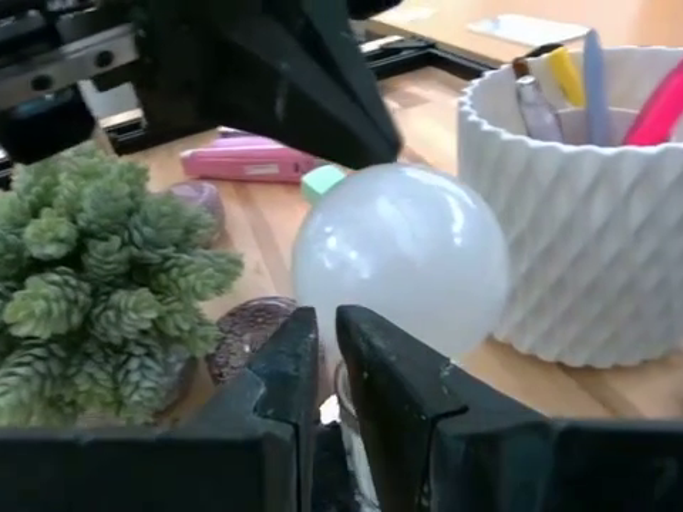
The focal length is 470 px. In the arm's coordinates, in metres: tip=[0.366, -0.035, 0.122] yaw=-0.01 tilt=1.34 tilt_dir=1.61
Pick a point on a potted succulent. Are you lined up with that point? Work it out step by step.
Potted succulent: at (54, 329)
Going straight down, the gripper lands: below the picture
Error right in the picture ≈ -0.096 m
Error up in the picture ≈ 0.037 m
Picture right, in the arm's axes = (cos(yaw), sin(yaw)) = (cos(-0.01), sin(-0.01)) = (1.000, -0.010)
Picture up, in the arm's axes = (-sin(yaw), cos(yaw)) = (0.010, 1.000)
Move = error right · picture right + error up · picture up = -0.096 · (1.000, -0.010) + 0.037 · (0.010, 1.000) = (-0.096, 0.038) m
Target = tip + move = (0.366, -0.035) + (-0.096, 0.038) = (0.270, 0.003) m
Distance to move = √((-0.096)² + 0.038²) = 0.103 m
Lined up (within 0.02 m)? 0.103 ≥ 0.02, so no
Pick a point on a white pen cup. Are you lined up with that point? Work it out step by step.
White pen cup: at (621, 215)
Going straight down, the gripper lands: below the picture
Error right in the picture ≈ 0.106 m
Error up in the picture ≈ 0.068 m
Picture right, in the arm's axes = (cos(yaw), sin(yaw)) = (cos(-0.01), sin(-0.01)) = (1.000, -0.010)
Picture up, in the arm's axes = (-sin(yaw), cos(yaw)) = (0.010, 1.000)
Move = error right · picture right + error up · picture up = 0.106 · (1.000, -0.010) + 0.068 · (0.010, 1.000) = (0.107, 0.067) m
Target = tip + move = (0.366, -0.035) + (0.107, 0.067) = (0.473, 0.032) m
Distance to move = √(0.107² + 0.067²) = 0.126 m
Lined up (within 0.02 m)? 0.126 ≥ 0.02, so no
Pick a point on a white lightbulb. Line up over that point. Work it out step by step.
White lightbulb: at (399, 246)
Going straight down, the gripper lands: below the picture
Error right in the picture ≈ 0.019 m
Error up in the picture ≈ 0.020 m
Picture right, in the arm's axes = (cos(yaw), sin(yaw)) = (cos(-0.01), sin(-0.01)) = (1.000, -0.010)
Picture up, in the arm's axes = (-sin(yaw), cos(yaw)) = (0.010, 1.000)
Move = error right · picture right + error up · picture up = 0.019 · (1.000, -0.010) + 0.020 · (0.010, 1.000) = (0.019, 0.020) m
Target = tip + move = (0.366, -0.035) + (0.019, 0.020) = (0.385, -0.015) m
Distance to move = √(0.019² + 0.020²) = 0.028 m
Lined up before moving (within 0.02 m)? 0.028 ≥ 0.02, so no
